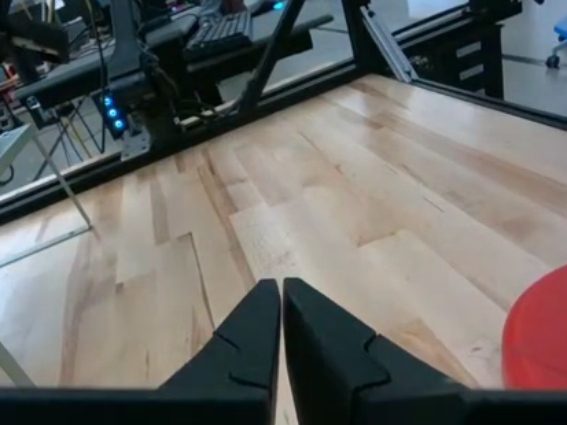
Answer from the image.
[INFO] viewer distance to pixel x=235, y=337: 72 millimeters
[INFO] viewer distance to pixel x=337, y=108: 680 millimeters
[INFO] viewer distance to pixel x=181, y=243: 469 millimeters
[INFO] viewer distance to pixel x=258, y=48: 1041 millimeters
